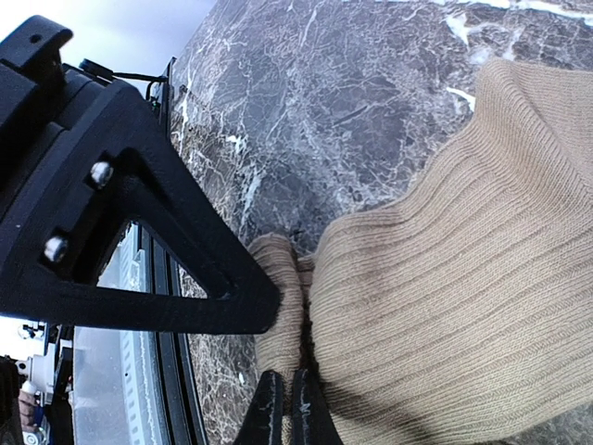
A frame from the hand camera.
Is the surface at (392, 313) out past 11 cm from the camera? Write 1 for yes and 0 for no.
0
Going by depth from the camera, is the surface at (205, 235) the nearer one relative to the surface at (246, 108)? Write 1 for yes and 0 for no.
1
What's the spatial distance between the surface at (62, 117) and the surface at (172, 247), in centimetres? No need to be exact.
Around 5 cm.
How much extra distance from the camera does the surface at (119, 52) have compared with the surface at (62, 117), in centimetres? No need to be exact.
The surface at (119, 52) sits 41 cm further back.
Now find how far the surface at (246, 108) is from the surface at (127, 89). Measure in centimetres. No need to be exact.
The distance is about 13 cm.
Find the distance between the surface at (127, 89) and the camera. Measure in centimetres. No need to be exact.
Approximately 7 cm.
